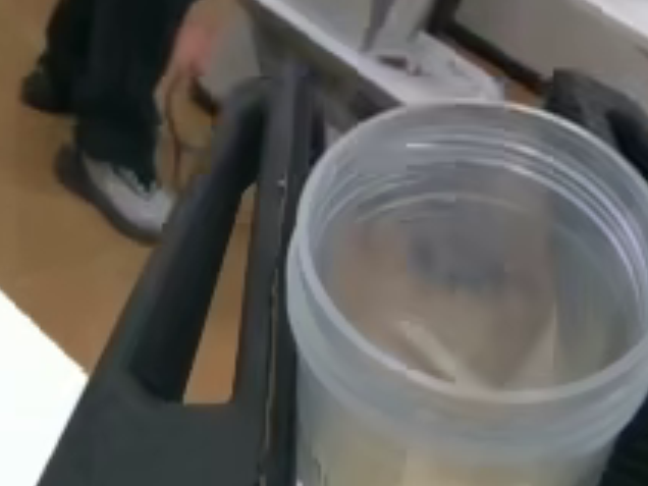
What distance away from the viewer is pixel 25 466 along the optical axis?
37.7 centimetres

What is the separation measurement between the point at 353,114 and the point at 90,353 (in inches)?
31.78

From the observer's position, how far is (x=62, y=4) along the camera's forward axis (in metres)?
1.77

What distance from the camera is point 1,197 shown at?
1.65m

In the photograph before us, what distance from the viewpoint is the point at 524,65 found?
324.4 cm

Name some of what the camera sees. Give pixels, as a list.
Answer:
- tube (466, 368)

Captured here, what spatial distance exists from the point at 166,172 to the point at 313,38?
409 millimetres

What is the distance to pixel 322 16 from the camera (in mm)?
2054

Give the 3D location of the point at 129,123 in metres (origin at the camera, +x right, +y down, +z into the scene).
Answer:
(-0.323, -0.201, 1.657)

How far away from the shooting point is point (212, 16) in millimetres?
2613

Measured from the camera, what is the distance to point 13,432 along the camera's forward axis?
1.265 feet

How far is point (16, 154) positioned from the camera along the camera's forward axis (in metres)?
1.76

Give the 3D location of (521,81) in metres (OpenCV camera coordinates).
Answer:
(0.654, -0.537, 3.234)
